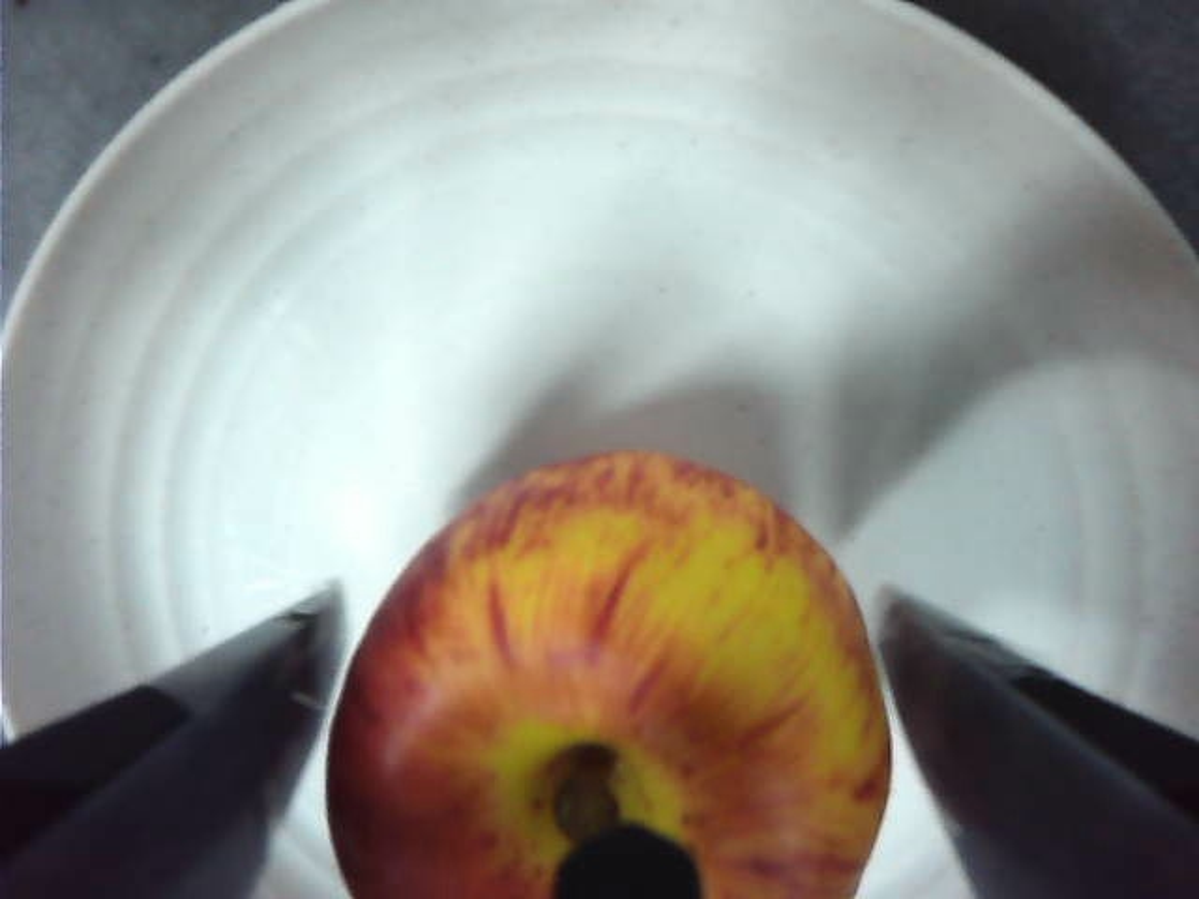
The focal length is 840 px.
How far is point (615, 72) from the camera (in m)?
0.12
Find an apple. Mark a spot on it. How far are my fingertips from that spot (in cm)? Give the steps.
Where the fingertips would meet: pixel (613, 610), depth ≈ 13.4 cm
Apple: pixel (611, 684), depth ≈ 8.4 cm
Forward = object depth - fingertip depth = 8.4 - 13.4 = -5.0 cm
Right of the fingertips ≈ 0.0 cm
Down from the fingertips ≈ -0.2 cm
Total distance = √(forward² + right² + down²) = √((-5.0)² + 0.0² + (-0.2)²) = 5.0 cm
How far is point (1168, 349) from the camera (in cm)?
12.4
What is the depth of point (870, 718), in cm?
9.2
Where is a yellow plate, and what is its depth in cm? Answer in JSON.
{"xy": [562, 246], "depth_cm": 13.6}
